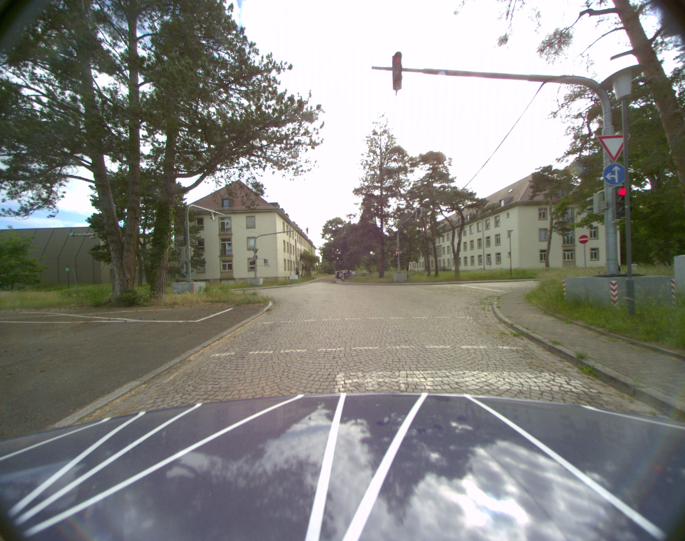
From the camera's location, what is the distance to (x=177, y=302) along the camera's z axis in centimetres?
1240

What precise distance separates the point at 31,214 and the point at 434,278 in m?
34.4

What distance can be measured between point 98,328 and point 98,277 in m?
44.9

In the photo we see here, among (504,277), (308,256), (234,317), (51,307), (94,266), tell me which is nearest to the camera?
(234,317)

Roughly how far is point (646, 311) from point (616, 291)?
106 centimetres

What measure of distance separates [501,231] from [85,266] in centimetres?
7151

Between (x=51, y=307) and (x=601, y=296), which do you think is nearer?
(x=601, y=296)

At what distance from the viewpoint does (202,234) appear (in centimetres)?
3919

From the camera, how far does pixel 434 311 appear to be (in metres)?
9.26

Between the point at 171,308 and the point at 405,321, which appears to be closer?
the point at 405,321

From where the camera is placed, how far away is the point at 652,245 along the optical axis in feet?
52.8

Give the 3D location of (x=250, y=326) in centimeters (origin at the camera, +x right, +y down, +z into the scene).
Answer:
(-312, 178, 808)

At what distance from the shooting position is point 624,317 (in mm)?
5145

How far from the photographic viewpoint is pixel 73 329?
7545mm

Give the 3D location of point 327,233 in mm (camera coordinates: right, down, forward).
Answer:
(-3449, -8013, 48970)

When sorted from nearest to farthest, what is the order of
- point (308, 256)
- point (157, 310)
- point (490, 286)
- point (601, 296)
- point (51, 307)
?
point (601, 296)
point (157, 310)
point (51, 307)
point (490, 286)
point (308, 256)

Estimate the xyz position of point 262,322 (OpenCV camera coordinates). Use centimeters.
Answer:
(-291, 176, 864)

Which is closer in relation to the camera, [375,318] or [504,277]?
[375,318]

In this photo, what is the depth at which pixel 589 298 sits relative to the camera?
6.38m

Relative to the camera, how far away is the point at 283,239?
43327mm

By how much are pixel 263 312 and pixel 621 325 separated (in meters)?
10.6

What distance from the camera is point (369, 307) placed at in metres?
10.6

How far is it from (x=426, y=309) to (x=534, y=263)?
4143 cm
